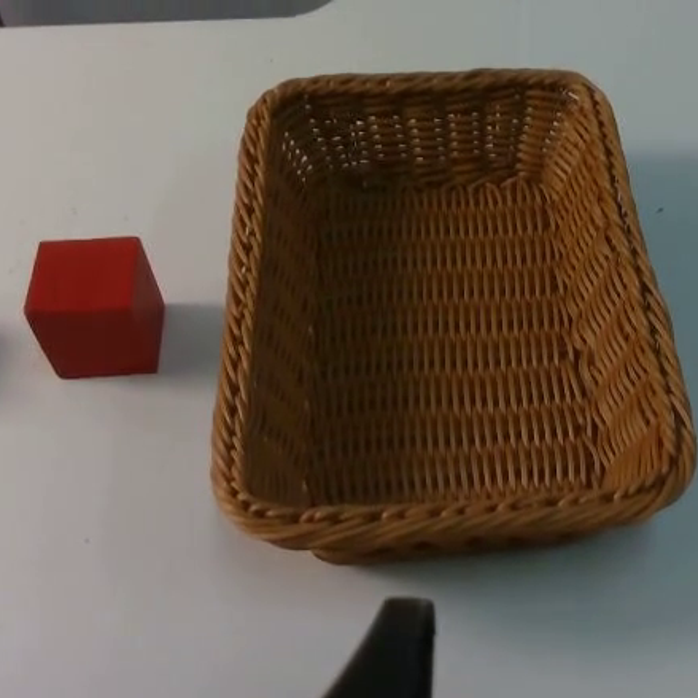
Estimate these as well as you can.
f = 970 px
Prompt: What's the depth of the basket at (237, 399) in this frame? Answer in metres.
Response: Depth: 0.419m.

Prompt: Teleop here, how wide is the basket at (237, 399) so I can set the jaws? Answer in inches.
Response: Around 8.1in across.

